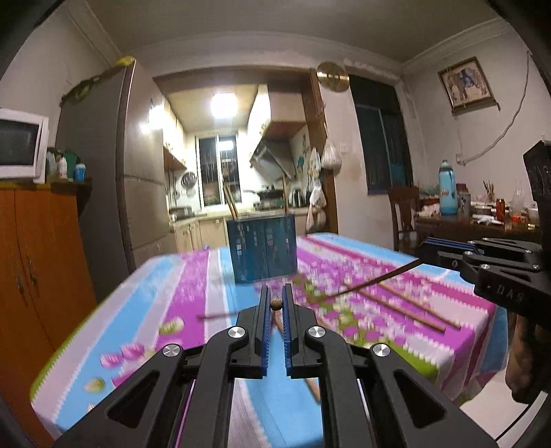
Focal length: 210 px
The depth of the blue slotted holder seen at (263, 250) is 0.439 m.
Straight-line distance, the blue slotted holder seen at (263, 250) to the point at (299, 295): 0.125 m.
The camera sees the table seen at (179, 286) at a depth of 0.450 m.
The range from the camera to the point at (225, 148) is 3.612 m.
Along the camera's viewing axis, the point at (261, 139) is 2.340 m out.
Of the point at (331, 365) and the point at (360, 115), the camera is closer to the point at (331, 365).
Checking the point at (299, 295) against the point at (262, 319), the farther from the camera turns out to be the point at (299, 295).
